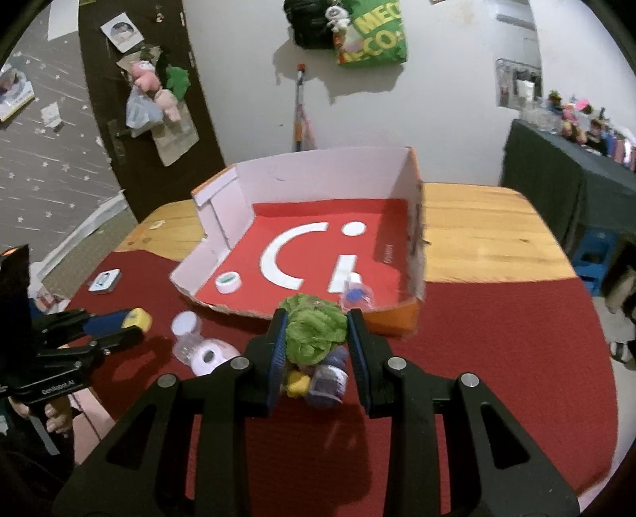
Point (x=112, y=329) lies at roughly 16.5 cm from the camera.
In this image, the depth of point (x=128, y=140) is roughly 89.1 cm.
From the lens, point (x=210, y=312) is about 27.7 cm away.
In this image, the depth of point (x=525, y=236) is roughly 26.8 cm.
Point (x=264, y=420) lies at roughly 16.7 cm from the camera.
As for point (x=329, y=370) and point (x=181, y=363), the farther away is point (x=181, y=363).
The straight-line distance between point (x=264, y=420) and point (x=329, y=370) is 7.3 cm.
